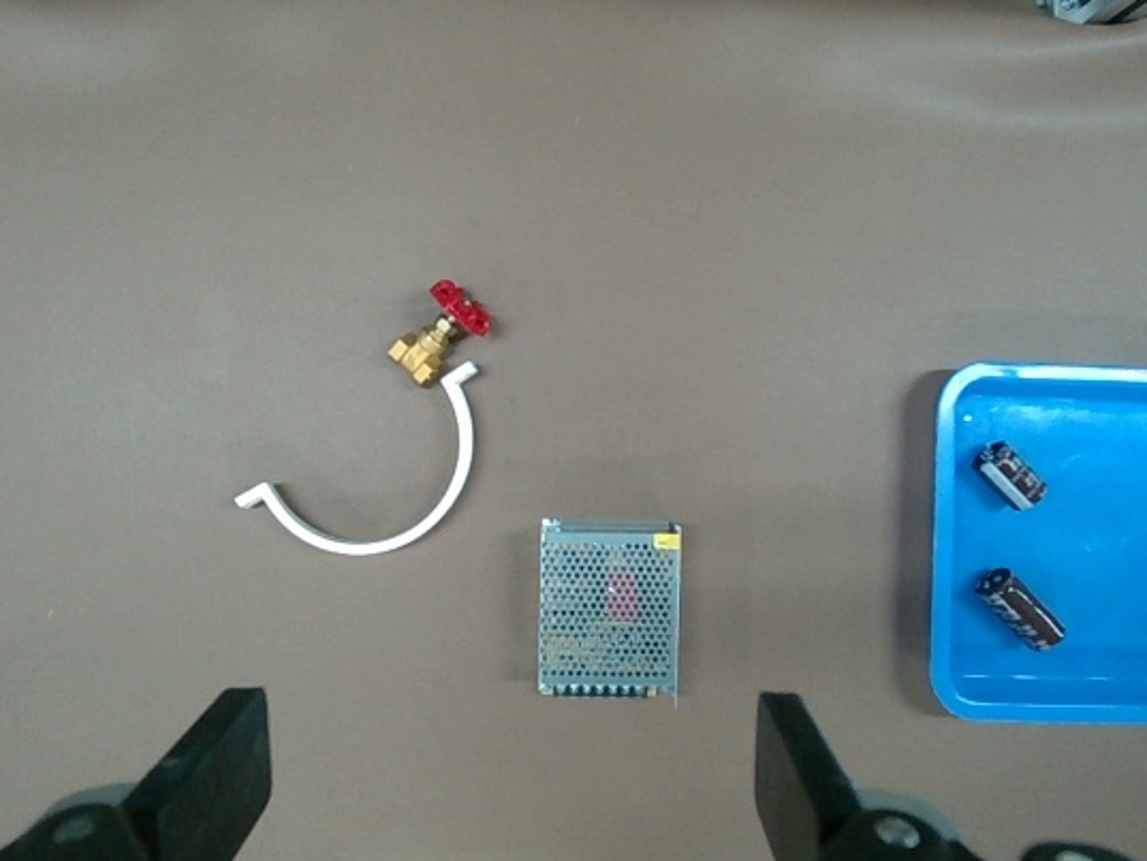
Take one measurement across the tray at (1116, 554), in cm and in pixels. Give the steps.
Physical size ≈ 26.1 cm
Edges: (1084, 720), (1092, 367)
Size in pixels = √((1092 − 1084)² + (720 − 367)²) = 353 px
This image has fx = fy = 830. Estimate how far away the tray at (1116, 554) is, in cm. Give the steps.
Depth = focal length × physical size ÷ size in pixels = 830 × 26.1 ÷ 353 = 61.4 cm
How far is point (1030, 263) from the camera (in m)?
0.640
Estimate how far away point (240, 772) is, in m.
0.138
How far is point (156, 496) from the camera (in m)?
0.615
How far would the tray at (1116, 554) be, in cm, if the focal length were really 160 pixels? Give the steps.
Depth = focal length × physical size ÷ size in pixels = 160 × 26.1 ÷ 353 = 11.8 cm
